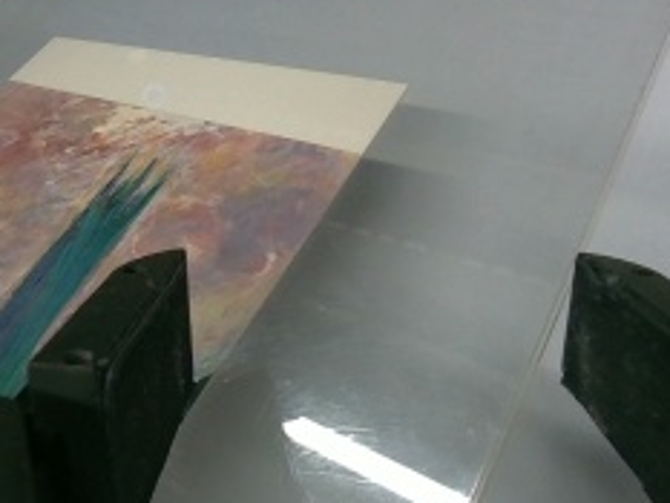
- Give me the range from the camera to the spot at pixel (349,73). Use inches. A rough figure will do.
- 7 inches
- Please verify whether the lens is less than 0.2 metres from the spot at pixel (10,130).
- yep
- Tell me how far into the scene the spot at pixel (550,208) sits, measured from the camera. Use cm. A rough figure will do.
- 14 centimetres
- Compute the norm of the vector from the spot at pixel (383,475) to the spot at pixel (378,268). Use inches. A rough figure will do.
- 2 inches
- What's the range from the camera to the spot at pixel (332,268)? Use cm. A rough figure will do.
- 15 centimetres
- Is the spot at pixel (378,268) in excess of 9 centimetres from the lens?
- yep
